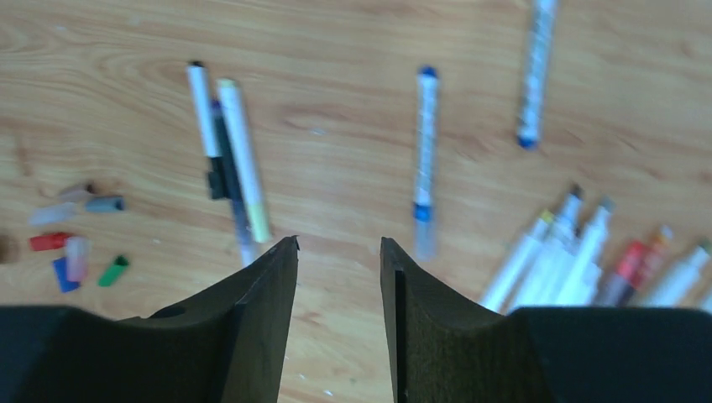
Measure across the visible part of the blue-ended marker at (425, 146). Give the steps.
Physical size: about 13.7 cm
Endpoints: (423, 259), (427, 66)
Size in the image = sqrt((427 - 423)^2 + (259 - 66)^2) = 193 px
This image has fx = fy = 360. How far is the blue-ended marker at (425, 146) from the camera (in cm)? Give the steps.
Depth = focal length * physical size / size in the image = 360 * 13.7 / 193 = 25.6 cm
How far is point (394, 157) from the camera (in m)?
0.259
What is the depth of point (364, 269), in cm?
27.9
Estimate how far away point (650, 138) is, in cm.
23.1
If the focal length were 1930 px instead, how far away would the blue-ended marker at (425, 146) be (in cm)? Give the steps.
Depth = focal length * physical size / size in the image = 1930 * 13.7 / 193 = 137.0 cm
